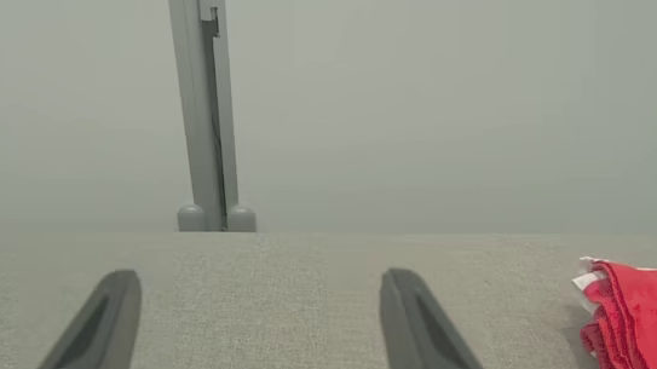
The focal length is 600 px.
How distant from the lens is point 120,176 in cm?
81.6

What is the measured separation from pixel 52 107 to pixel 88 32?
118 mm

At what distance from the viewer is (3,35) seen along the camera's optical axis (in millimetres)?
733

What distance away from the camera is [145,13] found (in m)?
0.727

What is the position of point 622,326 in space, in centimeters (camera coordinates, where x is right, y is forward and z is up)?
(14.4, 31.3, -7.1)

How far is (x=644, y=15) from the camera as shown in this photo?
28.56 inches

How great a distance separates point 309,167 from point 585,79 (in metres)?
0.343

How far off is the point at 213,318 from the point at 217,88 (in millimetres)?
456

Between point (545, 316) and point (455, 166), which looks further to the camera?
point (455, 166)

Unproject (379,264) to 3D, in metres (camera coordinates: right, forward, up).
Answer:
(0.036, 0.455, -0.060)

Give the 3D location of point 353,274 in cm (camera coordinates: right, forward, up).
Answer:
(1.7, 43.7, -6.6)

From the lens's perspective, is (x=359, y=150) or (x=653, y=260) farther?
(x=359, y=150)

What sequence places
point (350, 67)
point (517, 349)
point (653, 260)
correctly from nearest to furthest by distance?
point (517, 349) < point (653, 260) < point (350, 67)

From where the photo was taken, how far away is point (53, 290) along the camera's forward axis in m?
0.401

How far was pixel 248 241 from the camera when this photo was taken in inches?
19.30

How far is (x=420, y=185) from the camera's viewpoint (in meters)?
0.816

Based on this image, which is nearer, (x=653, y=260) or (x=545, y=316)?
(x=545, y=316)

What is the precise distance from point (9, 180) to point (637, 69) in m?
0.826

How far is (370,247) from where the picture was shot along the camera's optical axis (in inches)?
18.95

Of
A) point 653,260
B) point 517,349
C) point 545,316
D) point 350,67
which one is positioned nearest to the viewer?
point 517,349

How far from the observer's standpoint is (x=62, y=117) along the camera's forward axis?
78.0 centimetres

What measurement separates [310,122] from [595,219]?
0.396 meters

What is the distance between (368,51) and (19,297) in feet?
1.630
